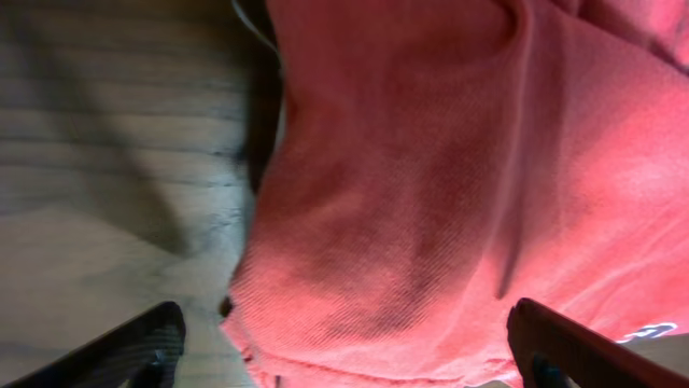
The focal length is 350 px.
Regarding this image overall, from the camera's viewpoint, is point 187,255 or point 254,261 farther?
point 187,255

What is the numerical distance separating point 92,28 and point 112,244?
0.06 meters

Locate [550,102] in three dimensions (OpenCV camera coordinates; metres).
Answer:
(0.053, -0.024, 0.091)

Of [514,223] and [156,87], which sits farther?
[514,223]

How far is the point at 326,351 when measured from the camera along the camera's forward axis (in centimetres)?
9.1

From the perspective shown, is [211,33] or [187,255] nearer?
[211,33]

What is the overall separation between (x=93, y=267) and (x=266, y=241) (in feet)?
0.20

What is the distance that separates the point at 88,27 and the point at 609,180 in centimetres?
13.9

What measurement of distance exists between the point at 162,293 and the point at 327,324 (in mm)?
61

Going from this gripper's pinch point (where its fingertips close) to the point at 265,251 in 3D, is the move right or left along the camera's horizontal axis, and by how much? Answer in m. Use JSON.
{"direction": "left", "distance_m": 0.018}

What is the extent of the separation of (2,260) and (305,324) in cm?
8.7

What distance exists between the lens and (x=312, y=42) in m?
0.08

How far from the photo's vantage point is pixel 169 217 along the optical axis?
99 mm

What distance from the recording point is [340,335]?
0.290ft

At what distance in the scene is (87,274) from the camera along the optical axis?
0.10 meters

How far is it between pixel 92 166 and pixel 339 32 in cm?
6.9

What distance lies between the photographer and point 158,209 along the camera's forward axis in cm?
9.7

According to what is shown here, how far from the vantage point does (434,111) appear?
0.265 ft

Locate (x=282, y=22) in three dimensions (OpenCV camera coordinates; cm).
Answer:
(-1.4, -3.6, 7.3)

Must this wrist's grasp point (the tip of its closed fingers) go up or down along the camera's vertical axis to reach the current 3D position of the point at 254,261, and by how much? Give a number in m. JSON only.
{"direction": "up", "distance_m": 0.018}

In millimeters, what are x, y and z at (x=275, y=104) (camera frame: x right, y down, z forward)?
(-18, -23, 87)

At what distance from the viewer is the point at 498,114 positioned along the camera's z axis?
0.08 m

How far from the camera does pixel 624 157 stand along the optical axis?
0.10 metres

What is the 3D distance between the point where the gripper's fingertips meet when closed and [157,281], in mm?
61

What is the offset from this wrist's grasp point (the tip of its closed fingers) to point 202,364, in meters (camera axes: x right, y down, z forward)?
(-0.056, 0.033, 0.042)
